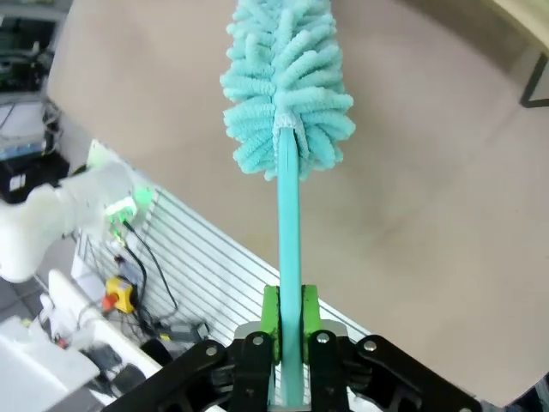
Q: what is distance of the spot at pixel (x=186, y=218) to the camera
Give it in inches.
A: about 26.2 in
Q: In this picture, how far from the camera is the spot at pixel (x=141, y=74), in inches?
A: about 17.4 in
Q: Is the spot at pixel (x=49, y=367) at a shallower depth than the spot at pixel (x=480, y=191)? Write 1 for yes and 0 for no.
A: 0
